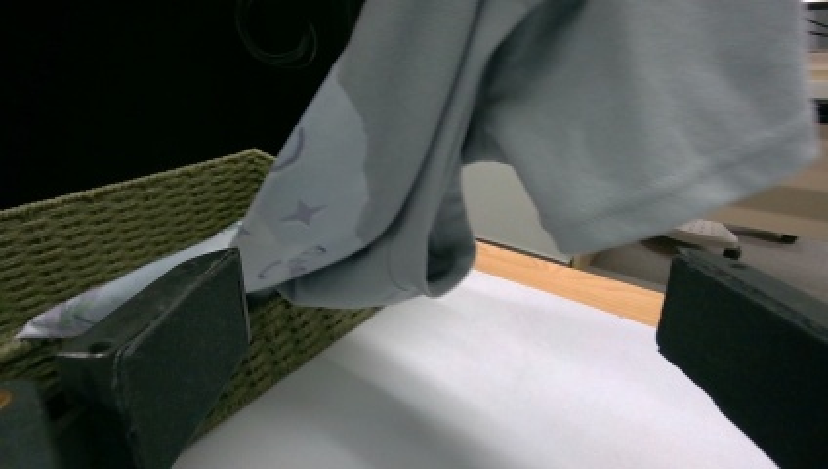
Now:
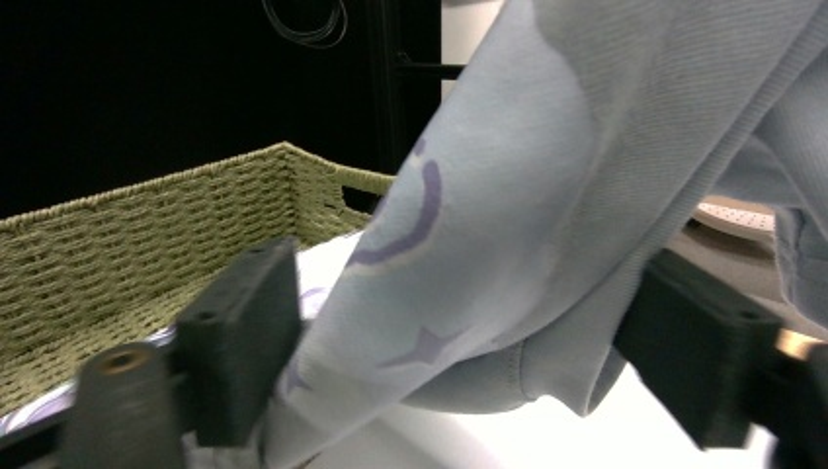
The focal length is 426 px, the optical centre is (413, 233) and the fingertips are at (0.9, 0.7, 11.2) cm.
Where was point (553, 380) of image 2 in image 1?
[407, 271]
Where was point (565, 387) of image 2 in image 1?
[414, 271]
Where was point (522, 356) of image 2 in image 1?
[389, 253]
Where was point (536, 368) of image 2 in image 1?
[397, 264]
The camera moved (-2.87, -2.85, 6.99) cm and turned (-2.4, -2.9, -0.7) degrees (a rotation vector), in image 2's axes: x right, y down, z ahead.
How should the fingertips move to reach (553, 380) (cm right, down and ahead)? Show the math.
In image 1: (407, 271)
Lens distortion: small
Corrected for the turn = (407, 271) rotated by (2.4, 2.9, 0.7) degrees = (428, 253)
Shift in y = 253 - 380 = -127 px
Pixels from centre = 253 - 233 = 20 px
Depth = (focal length * move down - pixels from centre * move ahead) / shift = (426 * (-2.85) - 20 * 6.99) / (-127) = (-1214.1 - 139.8) / (-127) = -1353.9 / (-127) = 10.7 cm
Right of the camera = (x - centre x) * depth / focal length = (553 - 413) * 10.7 / 426 = 3.5 cm
Down from the camera = (y - centre y) * depth / focal length = (380 - 233) * 10.7 / 426 = 3.7 cm
From the fingertips = (right, down, depth) - fingertips = (3.5, 3.7, 10.7) - (0.9, 0.7, 11.2) = (2.6, 3.0, -0.5) cm
Between the fingers? no
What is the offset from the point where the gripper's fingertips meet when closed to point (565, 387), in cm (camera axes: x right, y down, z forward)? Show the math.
In image 1: (414, 271)
Lens distortion: small
Corrected for the turn = (414, 271) rotated by (2.4, 2.9, 0.7) degrees = (435, 253)
Shift in y = 253 - 387 = -134 px
Pixels from centre = 253 - 233 = 20 px
Depth = (focal length * move down - pixels from centre * move ahead) / shift = (426 * (-2.85) - 20 * 6.99) / (-134) = (-1214.1 - 139.8) / (-134) = -1353.9 / (-134) = 10.1 cm
Right of the camera = (x - centre x) * depth / focal length = (565 - 413) * 10.1 / 426 = 3.6 cm
Down from the camera = (y - centre y) * depth / focal length = (387 - 233) * 10.1 / 426 = 3.7 cm
From the fingertips = (right, down, depth) - fingertips = (3.6, 3.7, 10.1) - (0.9, 0.7, 11.2) = (2.7, 3.0, -1.1) cm
Between the fingers? no
